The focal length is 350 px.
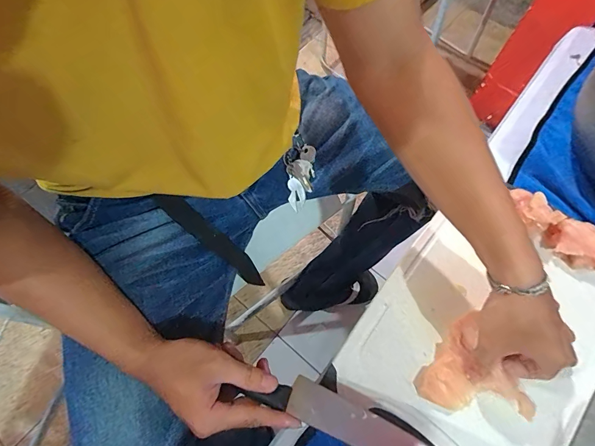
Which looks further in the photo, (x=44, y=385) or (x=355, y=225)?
(x=44, y=385)

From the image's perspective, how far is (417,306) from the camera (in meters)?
0.421

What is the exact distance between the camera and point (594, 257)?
1.372 ft

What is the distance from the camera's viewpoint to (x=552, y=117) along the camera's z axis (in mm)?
535

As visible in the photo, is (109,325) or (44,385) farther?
(44,385)

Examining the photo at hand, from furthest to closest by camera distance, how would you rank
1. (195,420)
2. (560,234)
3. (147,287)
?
(560,234) → (147,287) → (195,420)

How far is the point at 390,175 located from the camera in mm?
542

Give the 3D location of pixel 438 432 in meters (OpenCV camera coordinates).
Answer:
(0.146, 0.218, 0.370)

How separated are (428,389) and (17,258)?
0.437 meters

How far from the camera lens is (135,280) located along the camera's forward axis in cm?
38.3

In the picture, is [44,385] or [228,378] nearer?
[228,378]

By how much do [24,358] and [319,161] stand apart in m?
0.885

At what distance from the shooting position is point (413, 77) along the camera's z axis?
30.3cm

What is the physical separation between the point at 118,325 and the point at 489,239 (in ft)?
1.168

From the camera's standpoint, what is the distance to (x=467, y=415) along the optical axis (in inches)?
14.83

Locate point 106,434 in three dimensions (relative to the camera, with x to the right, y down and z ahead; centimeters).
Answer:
(-19.0, 21.0, 34.4)

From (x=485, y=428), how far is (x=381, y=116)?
0.339m

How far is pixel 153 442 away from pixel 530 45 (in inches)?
43.13

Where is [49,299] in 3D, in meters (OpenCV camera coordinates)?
(-0.233, 0.072, 0.323)

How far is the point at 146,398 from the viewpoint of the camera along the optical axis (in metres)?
0.366

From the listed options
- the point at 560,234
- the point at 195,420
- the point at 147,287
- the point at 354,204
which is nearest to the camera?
the point at 195,420

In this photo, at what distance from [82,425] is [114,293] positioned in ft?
0.443

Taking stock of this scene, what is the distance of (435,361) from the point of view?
1.297ft
